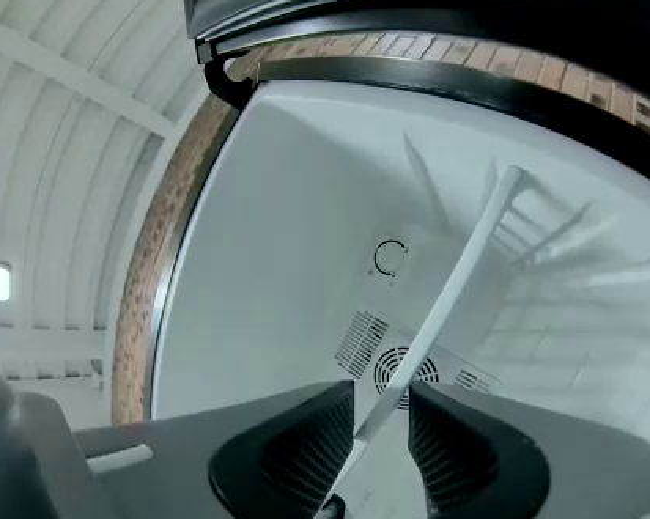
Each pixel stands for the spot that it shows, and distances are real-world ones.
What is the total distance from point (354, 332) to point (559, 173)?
0.903 ft

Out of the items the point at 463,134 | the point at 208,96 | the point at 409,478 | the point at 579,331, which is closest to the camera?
the point at 463,134

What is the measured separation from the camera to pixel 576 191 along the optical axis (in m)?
0.056

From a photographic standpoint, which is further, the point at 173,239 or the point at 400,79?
the point at 173,239

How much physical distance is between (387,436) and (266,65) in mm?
390

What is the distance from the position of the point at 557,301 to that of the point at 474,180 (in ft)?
0.657

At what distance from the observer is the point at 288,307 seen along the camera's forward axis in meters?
0.242

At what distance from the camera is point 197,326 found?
0.178 meters

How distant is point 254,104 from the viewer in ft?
0.460

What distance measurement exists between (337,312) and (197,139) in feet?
3.646

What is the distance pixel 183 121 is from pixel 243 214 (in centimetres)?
147.2

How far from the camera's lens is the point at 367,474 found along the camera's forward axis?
25.1cm

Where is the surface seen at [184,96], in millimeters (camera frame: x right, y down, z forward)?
(-979, -1068, 1355)

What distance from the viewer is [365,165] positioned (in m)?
0.170

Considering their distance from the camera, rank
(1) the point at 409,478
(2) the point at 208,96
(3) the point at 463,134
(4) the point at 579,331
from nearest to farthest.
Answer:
(3) the point at 463,134 < (4) the point at 579,331 < (1) the point at 409,478 < (2) the point at 208,96

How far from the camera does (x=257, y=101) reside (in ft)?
0.458

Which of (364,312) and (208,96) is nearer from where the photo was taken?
(364,312)

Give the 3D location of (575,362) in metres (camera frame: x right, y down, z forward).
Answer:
(0.259, 0.112, 0.150)

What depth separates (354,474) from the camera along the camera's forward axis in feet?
0.850

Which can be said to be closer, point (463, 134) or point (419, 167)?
point (463, 134)

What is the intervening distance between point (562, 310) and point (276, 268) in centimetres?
29.4

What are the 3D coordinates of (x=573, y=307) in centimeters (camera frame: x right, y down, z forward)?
(25.5, 5.0, 15.9)

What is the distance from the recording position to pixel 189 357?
0.182m
